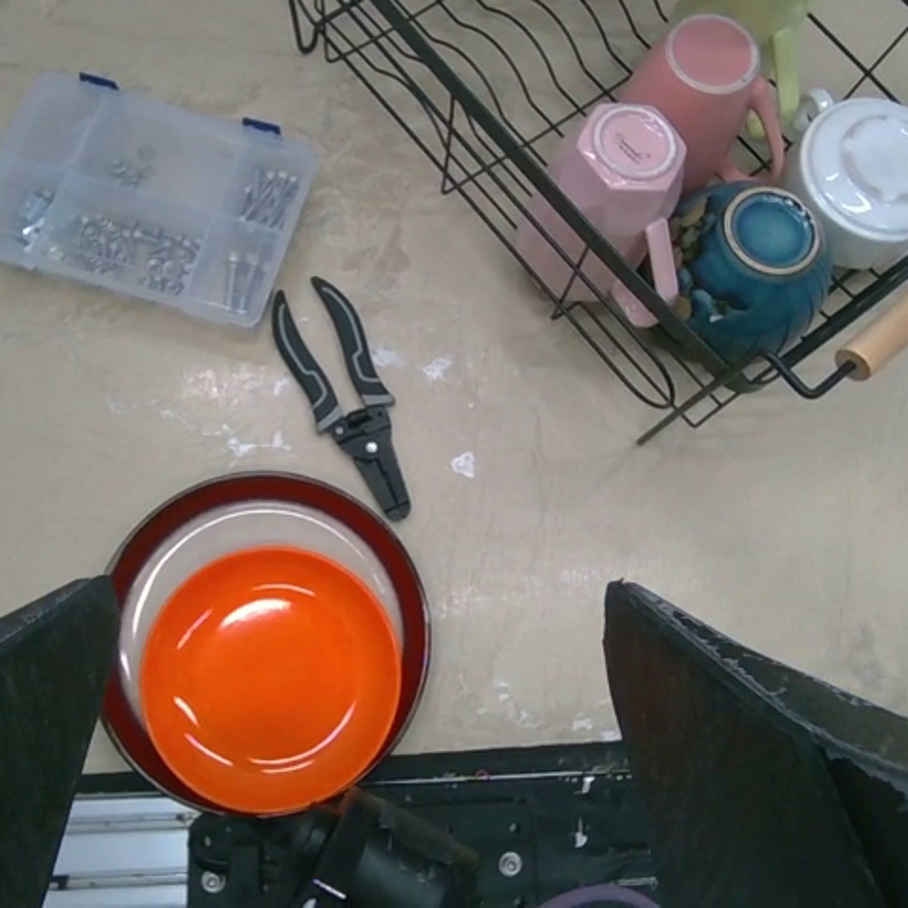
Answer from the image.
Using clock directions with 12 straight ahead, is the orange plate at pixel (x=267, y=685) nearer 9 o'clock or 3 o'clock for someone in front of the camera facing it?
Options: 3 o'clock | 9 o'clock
3 o'clock
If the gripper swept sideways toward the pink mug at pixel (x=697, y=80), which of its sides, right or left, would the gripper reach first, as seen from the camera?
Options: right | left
left
